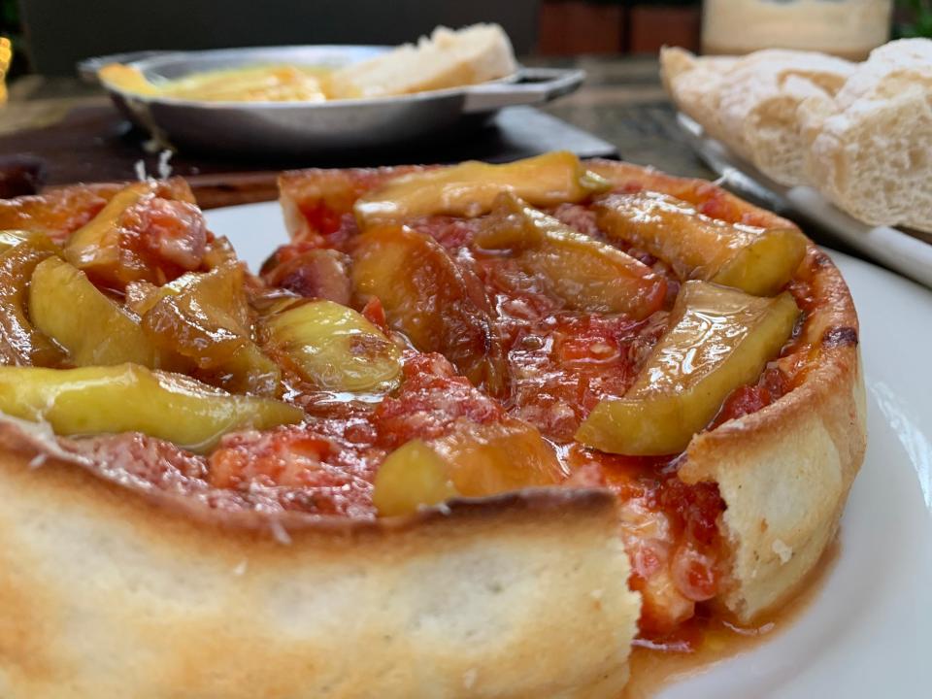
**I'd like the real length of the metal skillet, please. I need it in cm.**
17.7 centimeters.

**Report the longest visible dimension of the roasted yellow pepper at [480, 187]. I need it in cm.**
7.1 centimeters.

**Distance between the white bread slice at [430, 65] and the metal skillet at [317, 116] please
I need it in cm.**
9.6 centimeters.

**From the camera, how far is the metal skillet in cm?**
51.5 centimeters.

